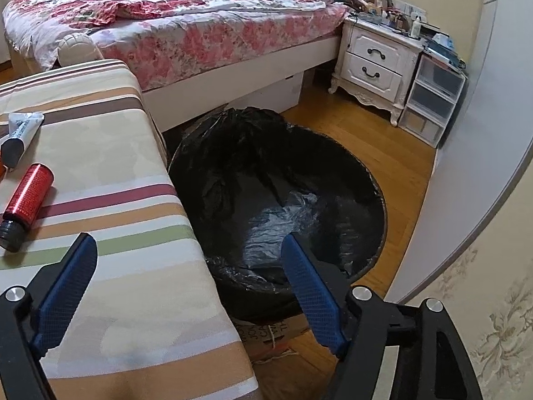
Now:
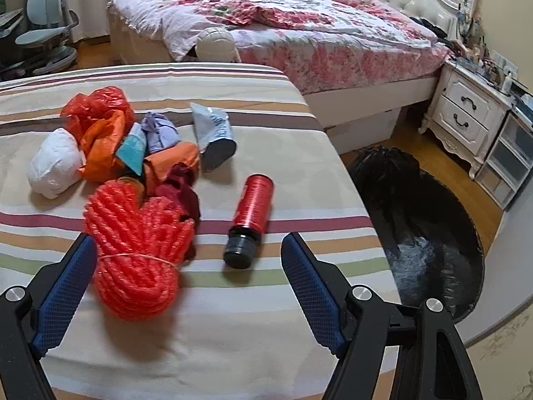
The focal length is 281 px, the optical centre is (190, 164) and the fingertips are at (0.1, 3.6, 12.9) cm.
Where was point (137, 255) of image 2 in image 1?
out of view
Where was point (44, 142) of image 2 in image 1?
out of view
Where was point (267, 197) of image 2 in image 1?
[39, 183]
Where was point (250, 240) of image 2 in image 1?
[15, 224]
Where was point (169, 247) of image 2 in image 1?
out of view
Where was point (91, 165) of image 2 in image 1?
out of view
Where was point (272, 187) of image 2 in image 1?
[48, 173]
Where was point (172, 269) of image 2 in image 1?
out of view
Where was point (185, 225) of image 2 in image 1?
out of view
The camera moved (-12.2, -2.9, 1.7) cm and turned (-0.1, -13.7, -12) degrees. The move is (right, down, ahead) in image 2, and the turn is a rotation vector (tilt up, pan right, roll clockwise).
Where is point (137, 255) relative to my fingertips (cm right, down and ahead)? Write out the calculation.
In image 1: out of view, so can't triangulate
Depth by eye: about 12.8 cm
Right of the camera: about -2.5 cm
Down from the camera: about 4.4 cm
From the fingertips = (right, down, depth) - fingertips = (-2.5, 4.4, 12.8) - (0.1, 3.6, 12.9) = (-2.6, 0.8, -0.1) cm
Between the fingers? maybe
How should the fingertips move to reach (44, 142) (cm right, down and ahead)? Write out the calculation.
In image 1: out of view, so can't triangulate
Depth by eye: about 21.9 cm
Right of the camera: about -12.6 cm
Down from the camera: about -1.9 cm
From the fingertips = (right, down, depth) - fingertips = (-12.6, -1.9, 21.9) - (0.1, 3.6, 12.9) = (-12.7, -5.5, 9.0) cm
Between the fingers? no
